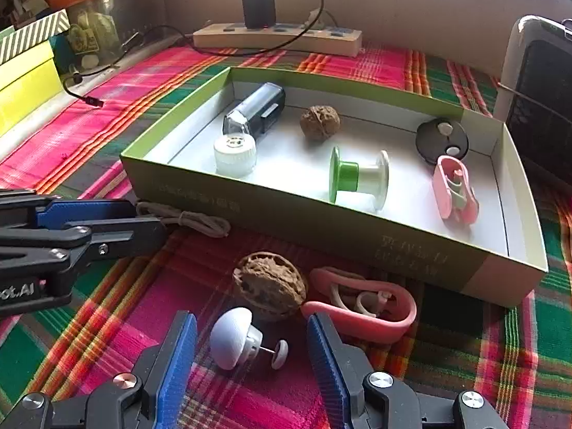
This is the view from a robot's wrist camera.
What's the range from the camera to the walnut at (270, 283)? It's roughly 12.3 cm from the lens.
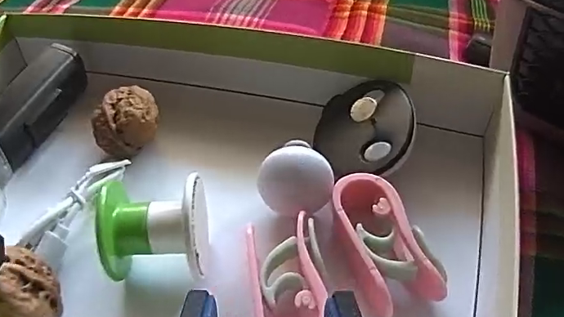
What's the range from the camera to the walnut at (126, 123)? It's roughly 18.3 cm from the lens.
